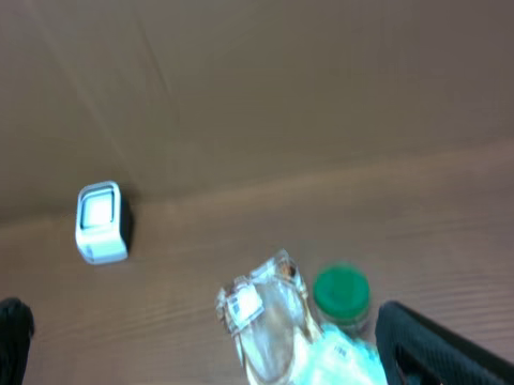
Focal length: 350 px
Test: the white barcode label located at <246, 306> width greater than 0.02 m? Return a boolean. True
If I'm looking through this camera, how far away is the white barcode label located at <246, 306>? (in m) Approx. 0.491 m.
